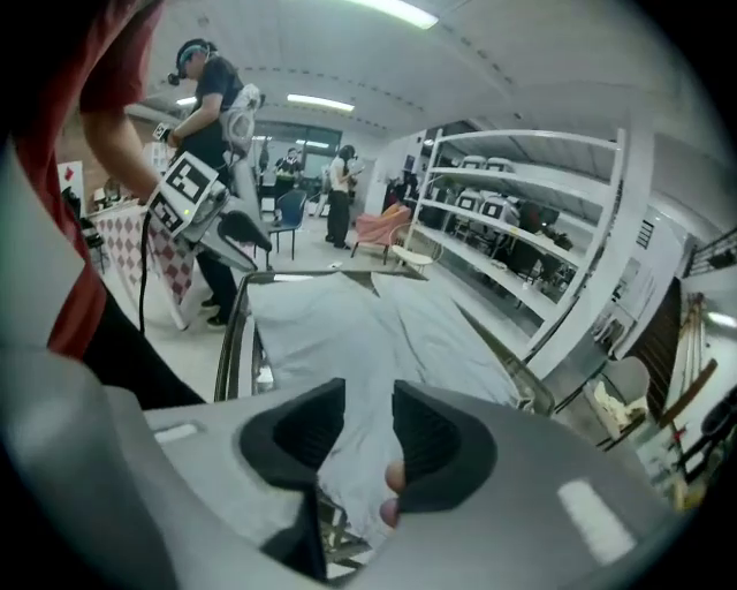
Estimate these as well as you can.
Prompt: How far would I have to move to get from the cloth @ <346, 322> to pixel <511, 231> in a straight line, in mm?
Response: 1493

Prompt: Looking at this photo, what's the depth of pixel <235, 335>, in mm?
Response: 264

Prompt: In terms of distance to the camera, which is greater: pixel <247, 355> or pixel <475, 251>?
Response: pixel <475, 251>

